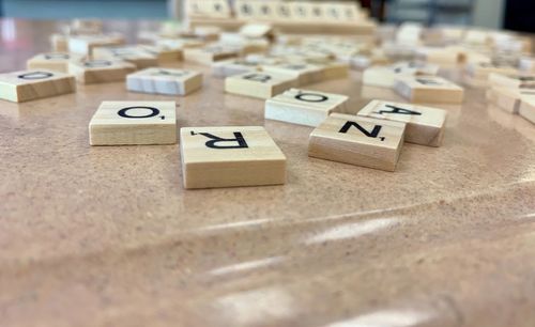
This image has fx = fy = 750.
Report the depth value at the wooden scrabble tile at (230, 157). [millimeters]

~138 mm

